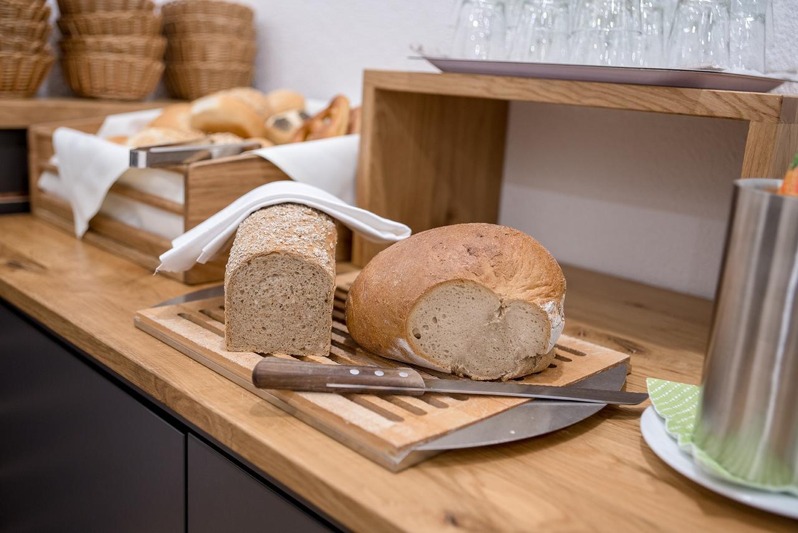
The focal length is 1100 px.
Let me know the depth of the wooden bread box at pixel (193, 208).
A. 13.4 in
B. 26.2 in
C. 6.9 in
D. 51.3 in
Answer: D. 51.3 in
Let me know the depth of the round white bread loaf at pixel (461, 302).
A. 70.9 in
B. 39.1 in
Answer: B. 39.1 in
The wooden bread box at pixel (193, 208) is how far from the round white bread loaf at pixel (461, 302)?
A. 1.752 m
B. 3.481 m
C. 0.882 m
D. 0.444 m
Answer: D. 0.444 m
